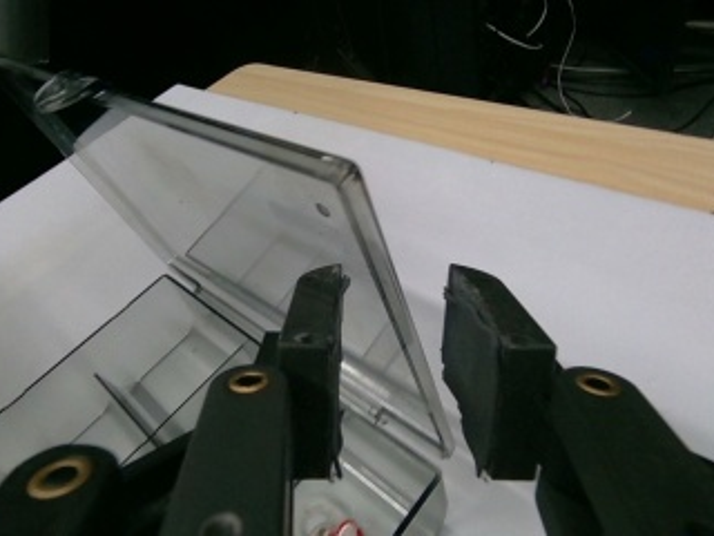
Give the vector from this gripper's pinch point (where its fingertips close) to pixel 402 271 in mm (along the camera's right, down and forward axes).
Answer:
(21, -5, 173)

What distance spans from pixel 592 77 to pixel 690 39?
0.323m

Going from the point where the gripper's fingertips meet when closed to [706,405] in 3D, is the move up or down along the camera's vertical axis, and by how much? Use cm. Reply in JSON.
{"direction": "down", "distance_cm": 4.9}

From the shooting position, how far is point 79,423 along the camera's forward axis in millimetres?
254

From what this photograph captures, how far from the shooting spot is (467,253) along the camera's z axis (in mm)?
284

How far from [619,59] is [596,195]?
1496mm

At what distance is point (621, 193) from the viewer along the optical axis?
0.948ft

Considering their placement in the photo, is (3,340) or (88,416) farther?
(3,340)

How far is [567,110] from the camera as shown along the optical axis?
1.461 metres

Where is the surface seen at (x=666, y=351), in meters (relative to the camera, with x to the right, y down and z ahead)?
(0.137, 0.037, 0.218)

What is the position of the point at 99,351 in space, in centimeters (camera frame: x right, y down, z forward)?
(-13.2, 4.3, 24.4)

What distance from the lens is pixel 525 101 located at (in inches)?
59.97

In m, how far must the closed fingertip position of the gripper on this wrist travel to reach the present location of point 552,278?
0.175

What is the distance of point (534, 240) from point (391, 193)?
0.102 m

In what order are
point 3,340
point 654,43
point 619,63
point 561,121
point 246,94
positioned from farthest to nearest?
1. point 619,63
2. point 654,43
3. point 246,94
4. point 561,121
5. point 3,340

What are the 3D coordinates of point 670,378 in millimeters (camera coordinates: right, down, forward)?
(134, 47, 209)

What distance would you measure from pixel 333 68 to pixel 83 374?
4.589ft

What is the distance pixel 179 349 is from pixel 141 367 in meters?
0.023

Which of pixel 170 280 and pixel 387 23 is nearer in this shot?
pixel 170 280

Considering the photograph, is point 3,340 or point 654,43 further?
point 654,43

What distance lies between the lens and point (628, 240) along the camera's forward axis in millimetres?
264

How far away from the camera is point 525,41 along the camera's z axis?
55.67 inches

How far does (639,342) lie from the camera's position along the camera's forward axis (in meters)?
0.223

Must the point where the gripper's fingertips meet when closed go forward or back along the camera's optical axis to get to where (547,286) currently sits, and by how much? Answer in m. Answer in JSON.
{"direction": "forward", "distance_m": 0.142}

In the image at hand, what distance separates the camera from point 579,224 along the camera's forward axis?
279 millimetres

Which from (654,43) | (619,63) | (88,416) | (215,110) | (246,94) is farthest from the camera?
(619,63)

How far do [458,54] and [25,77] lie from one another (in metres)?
1.305
